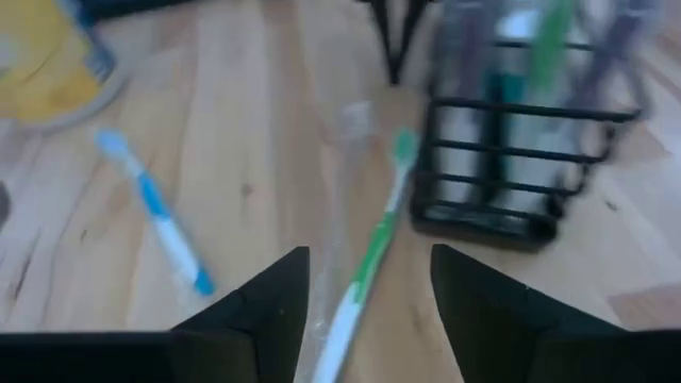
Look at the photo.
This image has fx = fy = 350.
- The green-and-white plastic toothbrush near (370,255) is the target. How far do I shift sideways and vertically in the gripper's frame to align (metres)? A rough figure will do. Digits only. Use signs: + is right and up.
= [0.01, -0.05]
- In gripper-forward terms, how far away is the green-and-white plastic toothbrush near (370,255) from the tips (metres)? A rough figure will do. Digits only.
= 0.08
